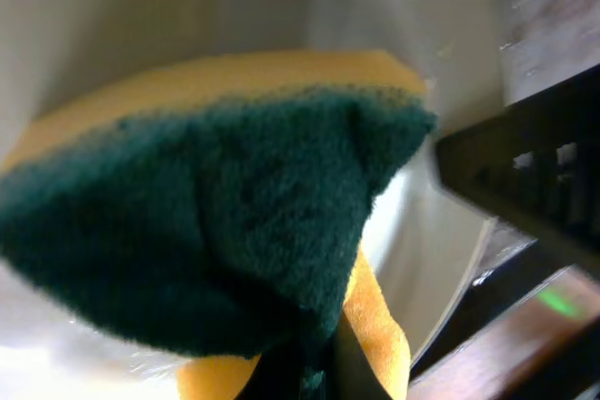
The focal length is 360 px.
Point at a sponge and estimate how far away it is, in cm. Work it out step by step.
Position in the image: (180, 193)
Edges: (67, 106), (356, 245)
Span in the image = sqrt((356 - 67)**2 + (245 - 106)**2) = 321 px
True span ~ 6.3 cm
Depth = focal length * true span / span in the image = 360 * 6.3 / 321 = 7.1 cm
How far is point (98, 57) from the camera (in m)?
0.067
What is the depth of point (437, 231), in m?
0.134
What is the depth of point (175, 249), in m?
0.074
